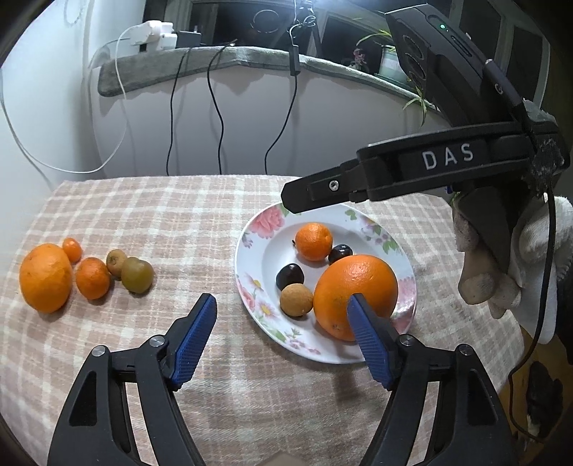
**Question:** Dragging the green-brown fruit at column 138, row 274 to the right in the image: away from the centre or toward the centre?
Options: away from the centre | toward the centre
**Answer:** toward the centre

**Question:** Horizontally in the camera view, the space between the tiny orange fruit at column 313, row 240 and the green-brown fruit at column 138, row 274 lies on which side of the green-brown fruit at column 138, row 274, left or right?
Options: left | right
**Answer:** right

